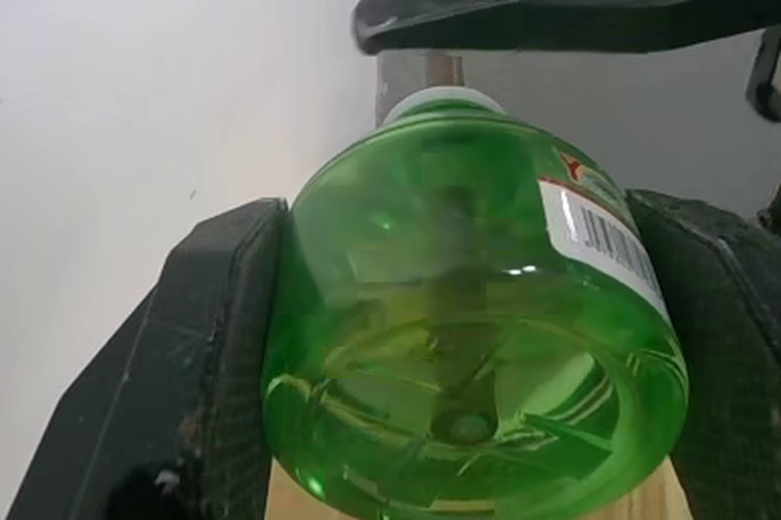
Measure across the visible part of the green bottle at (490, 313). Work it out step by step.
Physical span: about 3.9 cm
Opposite edges: (271, 313), (668, 313)
Span in the image = 668 - 271 = 397 px
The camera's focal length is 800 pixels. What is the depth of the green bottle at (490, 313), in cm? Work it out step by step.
Depth = focal length * physical span / span in the image = 800 * 3.9 / 397 = 7.9 cm
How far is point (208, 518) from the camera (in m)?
0.060
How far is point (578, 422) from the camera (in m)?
0.080
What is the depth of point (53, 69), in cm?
27.0
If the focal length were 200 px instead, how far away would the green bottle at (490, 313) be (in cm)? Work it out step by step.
Depth = focal length * physical span / span in the image = 200 * 3.9 / 397 = 2.0 cm
